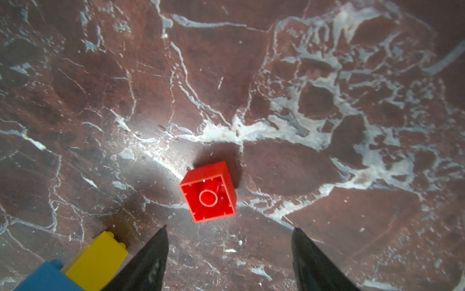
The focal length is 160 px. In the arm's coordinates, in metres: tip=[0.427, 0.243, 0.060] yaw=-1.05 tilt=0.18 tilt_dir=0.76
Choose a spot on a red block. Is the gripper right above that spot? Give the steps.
Red block: pixel (207, 188)
Spot straight below the gripper: (231, 209)
Gap right in the image ≈ -0.017 m
Gap up in the image ≈ 0.014 m
Image right, in the arm's axes = (cos(yaw), sin(yaw)) = (cos(-1.05), sin(-1.05)) = (0.498, -0.867)
Image up, in the arm's axes = (-sin(yaw), cos(yaw)) = (0.867, 0.498)
Move = gap right * image right + gap up * image up = -0.017 * (0.498, -0.867) + 0.014 * (0.867, 0.498) = (0.004, 0.022) m
New position = tip + move = (0.427, 0.243) + (0.004, 0.022) = (0.431, 0.265) m
Distance to move = sqrt(0.004^2 + 0.022^2) = 0.022 m
Lined up (within 0.02 m)? 0.022 >= 0.02, so no
